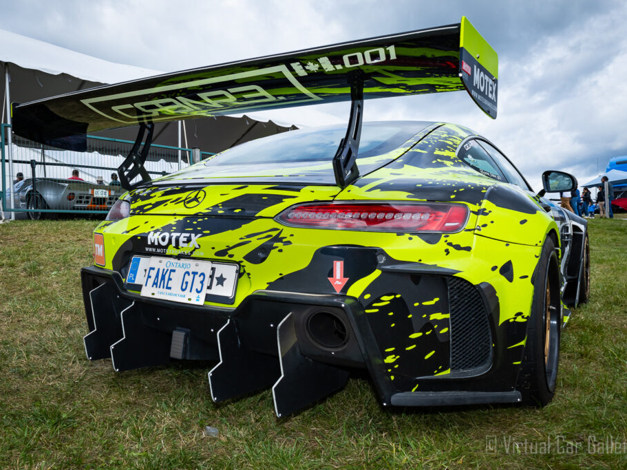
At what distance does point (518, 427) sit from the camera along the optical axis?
1.78 meters

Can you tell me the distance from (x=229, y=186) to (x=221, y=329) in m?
0.54

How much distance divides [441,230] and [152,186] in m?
1.33

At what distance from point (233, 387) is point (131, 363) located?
0.55 metres

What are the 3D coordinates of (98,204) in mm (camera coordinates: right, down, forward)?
(-3800, -549, 8598)

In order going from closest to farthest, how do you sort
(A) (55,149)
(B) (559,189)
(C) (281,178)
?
1. (C) (281,178)
2. (B) (559,189)
3. (A) (55,149)

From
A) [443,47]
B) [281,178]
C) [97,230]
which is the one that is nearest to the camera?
[443,47]

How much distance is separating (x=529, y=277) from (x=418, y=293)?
432 millimetres

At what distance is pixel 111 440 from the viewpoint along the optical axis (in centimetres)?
174

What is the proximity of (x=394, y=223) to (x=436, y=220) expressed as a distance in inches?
5.0

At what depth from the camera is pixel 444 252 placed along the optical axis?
147cm

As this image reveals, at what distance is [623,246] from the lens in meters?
8.20

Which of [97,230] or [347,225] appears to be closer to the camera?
[347,225]

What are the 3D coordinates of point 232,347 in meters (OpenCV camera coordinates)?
(-0.28, 0.39, 1.69)

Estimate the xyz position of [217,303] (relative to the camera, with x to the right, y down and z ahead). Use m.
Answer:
(-0.34, 0.24, 1.70)

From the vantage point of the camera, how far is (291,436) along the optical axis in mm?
1764

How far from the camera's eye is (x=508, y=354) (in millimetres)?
1550

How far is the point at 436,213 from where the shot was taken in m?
1.50

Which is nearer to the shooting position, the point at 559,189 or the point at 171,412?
the point at 171,412

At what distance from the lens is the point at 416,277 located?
58.1 inches

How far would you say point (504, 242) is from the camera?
157 cm

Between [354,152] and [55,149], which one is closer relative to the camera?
[354,152]

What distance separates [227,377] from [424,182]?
3.13 feet
